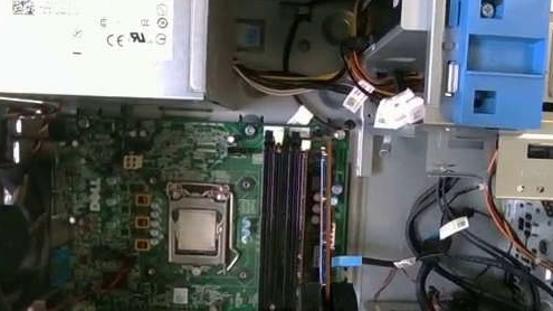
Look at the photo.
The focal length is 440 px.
What's the processor socket's width? In mm, please. Format: JSON
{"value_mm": 50}

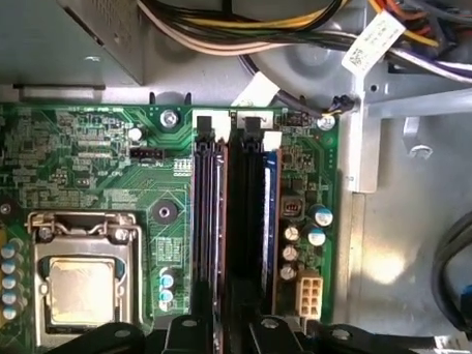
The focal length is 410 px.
What's the square metal processor socket's width? In mm, please. Format: JSON
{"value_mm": 31}

